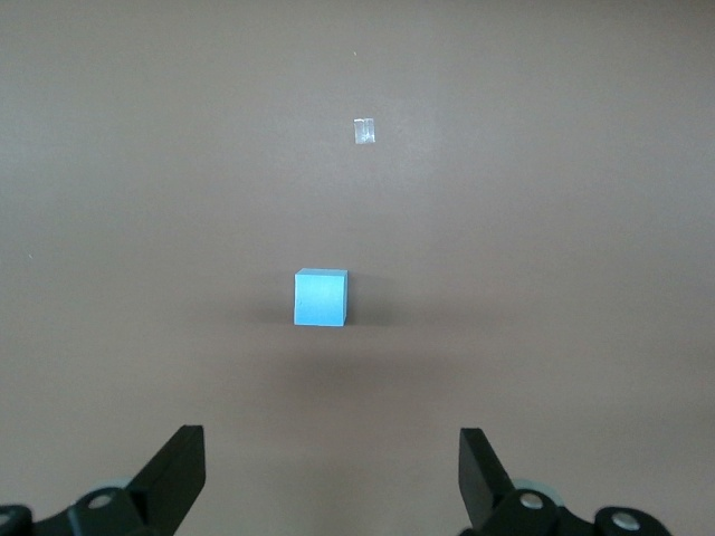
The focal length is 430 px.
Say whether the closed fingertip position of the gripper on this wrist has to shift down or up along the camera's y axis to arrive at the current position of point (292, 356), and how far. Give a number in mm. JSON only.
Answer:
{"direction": "down", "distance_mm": 52}

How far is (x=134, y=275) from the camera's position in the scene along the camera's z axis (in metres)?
0.578

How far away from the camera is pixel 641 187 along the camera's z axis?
1.771 feet

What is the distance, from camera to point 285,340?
588 mm

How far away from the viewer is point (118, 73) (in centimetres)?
53.4

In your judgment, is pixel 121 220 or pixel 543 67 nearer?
pixel 543 67

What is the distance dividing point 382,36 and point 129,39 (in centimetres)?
31.1

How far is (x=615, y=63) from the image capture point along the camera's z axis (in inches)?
20.29

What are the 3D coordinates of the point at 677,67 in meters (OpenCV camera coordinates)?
(0.379, -0.246, 0.514)

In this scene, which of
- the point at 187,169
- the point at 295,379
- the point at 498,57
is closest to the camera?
the point at 498,57

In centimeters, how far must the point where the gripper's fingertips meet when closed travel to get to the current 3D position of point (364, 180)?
42.4

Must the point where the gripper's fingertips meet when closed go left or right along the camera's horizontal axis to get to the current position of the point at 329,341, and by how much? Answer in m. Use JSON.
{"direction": "left", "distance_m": 0.033}

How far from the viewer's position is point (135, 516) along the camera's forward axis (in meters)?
0.099

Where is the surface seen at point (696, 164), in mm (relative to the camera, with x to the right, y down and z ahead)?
(417, -134, 533)

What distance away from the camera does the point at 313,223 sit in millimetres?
560

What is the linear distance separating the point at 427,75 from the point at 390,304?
0.289 metres

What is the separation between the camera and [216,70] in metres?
0.530

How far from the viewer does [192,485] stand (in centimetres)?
14.2

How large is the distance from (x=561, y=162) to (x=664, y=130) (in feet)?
0.422

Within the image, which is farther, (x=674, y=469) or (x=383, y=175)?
(x=674, y=469)

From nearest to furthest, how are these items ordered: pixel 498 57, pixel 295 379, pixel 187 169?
pixel 498 57, pixel 187 169, pixel 295 379

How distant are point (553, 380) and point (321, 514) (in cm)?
38.6

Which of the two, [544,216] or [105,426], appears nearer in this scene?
[544,216]

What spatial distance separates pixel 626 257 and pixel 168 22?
64.5 centimetres

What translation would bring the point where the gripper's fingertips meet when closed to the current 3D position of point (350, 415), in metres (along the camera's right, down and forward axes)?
(-0.005, 0.138, 0.440)

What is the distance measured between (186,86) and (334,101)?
186 millimetres

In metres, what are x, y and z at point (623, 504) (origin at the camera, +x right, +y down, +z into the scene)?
(0.376, 0.331, 0.614)
